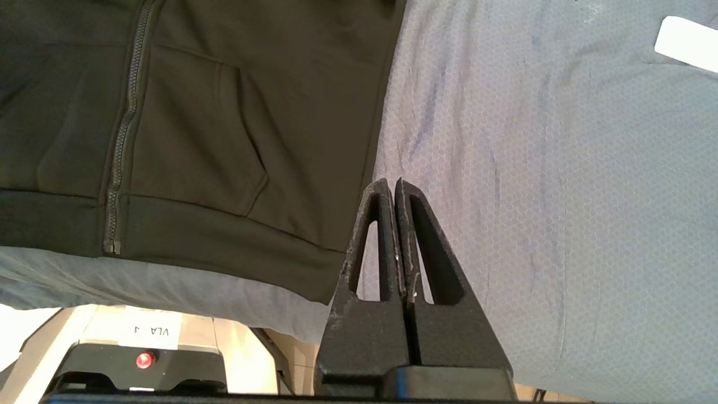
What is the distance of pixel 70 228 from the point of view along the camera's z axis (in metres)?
0.324

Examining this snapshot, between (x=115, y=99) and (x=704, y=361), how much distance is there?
638 millimetres

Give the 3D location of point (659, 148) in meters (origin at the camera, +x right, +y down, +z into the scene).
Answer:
(0.320, -0.059, 0.376)

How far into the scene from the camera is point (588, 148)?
36.8 cm

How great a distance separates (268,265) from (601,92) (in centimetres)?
38.8

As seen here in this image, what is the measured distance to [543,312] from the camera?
0.339 metres

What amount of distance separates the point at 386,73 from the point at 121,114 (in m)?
0.256

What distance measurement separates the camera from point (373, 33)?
36.9 cm

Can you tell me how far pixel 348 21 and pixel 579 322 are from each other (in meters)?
0.379

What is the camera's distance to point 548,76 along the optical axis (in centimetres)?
38.3

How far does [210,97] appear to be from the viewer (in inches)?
13.52

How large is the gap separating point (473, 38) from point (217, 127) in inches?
11.13

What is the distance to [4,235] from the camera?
0.320m

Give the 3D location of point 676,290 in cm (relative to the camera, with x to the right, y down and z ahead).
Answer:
(32.2, 8.8, 36.0)

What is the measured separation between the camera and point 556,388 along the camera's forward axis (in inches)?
14.17

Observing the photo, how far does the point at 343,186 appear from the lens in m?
0.334

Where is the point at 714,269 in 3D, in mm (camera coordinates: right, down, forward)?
(371, 68, 370)

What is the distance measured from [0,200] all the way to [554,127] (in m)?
0.534
